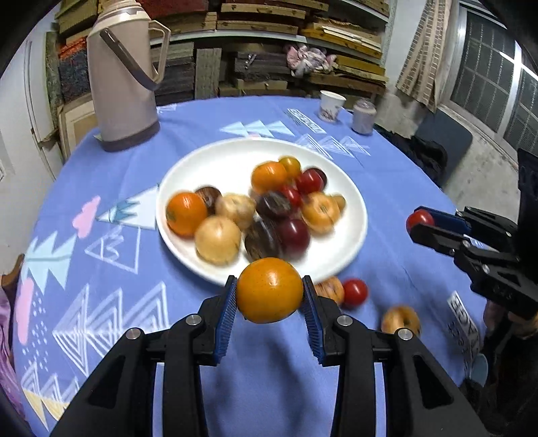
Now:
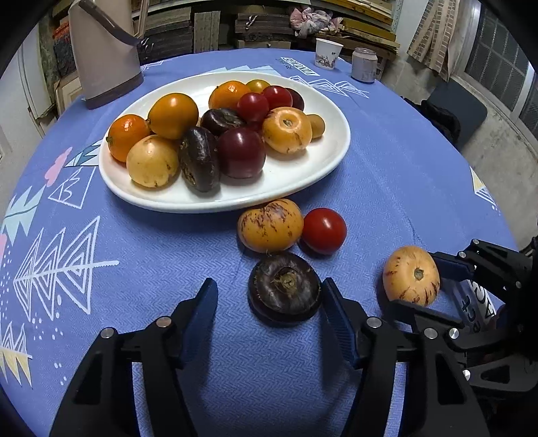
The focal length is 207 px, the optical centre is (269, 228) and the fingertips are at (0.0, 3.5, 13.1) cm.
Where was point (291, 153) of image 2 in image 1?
[325, 231]
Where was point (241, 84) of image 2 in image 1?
[276, 163]
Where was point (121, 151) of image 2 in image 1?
[182, 226]
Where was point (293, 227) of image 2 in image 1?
[340, 297]
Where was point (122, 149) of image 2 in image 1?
[185, 224]
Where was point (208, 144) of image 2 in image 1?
[274, 234]
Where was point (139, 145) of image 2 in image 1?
[210, 226]
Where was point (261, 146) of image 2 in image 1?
[306, 230]
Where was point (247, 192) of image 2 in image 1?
[299, 267]
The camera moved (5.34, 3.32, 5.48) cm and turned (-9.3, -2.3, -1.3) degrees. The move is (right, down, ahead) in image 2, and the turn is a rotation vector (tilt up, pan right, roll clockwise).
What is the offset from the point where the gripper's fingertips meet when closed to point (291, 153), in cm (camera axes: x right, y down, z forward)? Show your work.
Same point in image 1: (325, 231)
Lens distortion: too large to triangulate
Depth by eye ≈ 17.0 cm
Right of the camera ≈ 1.8 cm
Down from the camera ≈ -6.6 cm
From the fingertips = (right, down, depth) - fingertips = (1.8, -6.6, 17.0) - (0.0, 3.5, 13.1) = (1.8, -10.1, 3.9) cm
Would the fingertips close on that exact spot? no
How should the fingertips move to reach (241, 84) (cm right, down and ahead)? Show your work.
Same point in image 1: (276, 163)
Lens distortion: too large to triangulate
Depth by eye ≈ 17.9 cm
Right of the camera ≈ -3.0 cm
Down from the camera ≈ -15.3 cm
From the fingertips = (right, down, depth) - fingertips = (-3.0, -15.3, 17.9) - (0.0, 3.5, 13.1) = (-3.0, -18.8, 4.8) cm
Would the fingertips close on that exact spot? no
